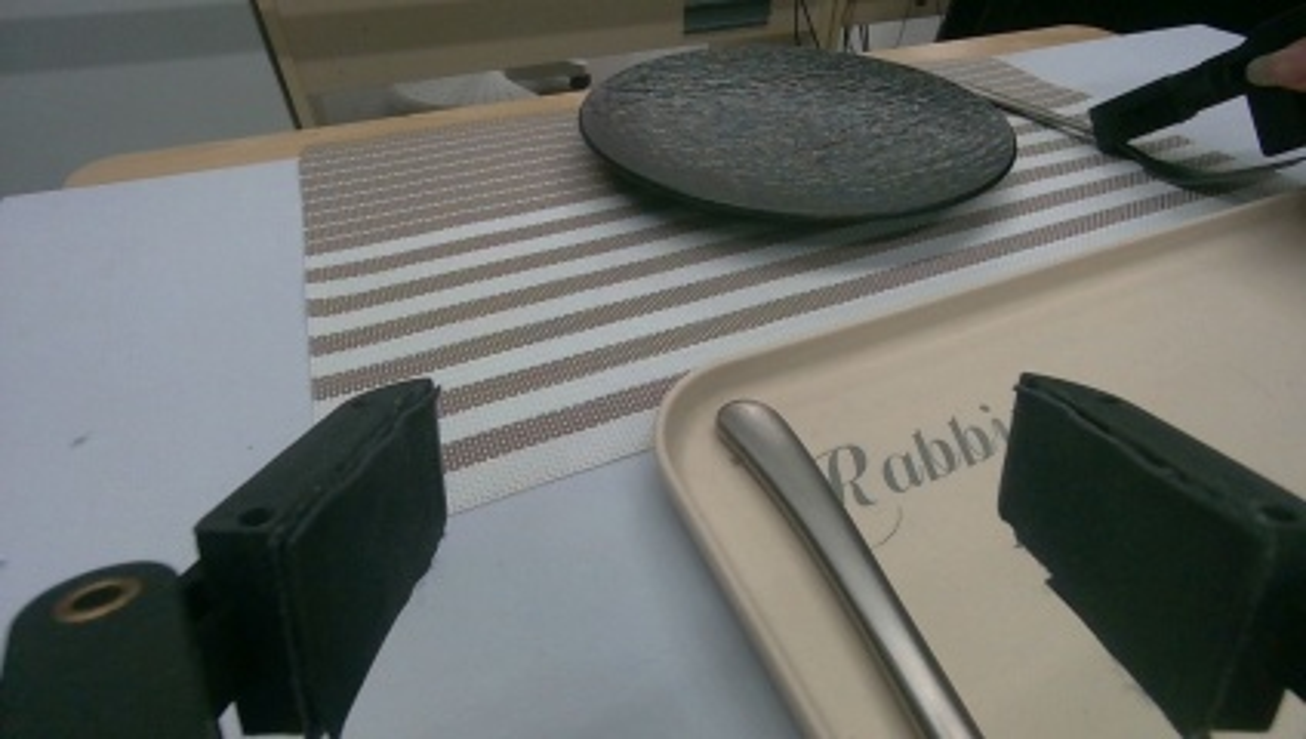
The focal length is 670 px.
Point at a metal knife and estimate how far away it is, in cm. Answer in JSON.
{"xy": [839, 555], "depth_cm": 15.9}
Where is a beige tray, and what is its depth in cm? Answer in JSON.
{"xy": [1172, 324], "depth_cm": 23.6}
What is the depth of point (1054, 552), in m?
0.089
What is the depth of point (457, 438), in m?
0.196
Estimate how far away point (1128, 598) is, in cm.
7.6
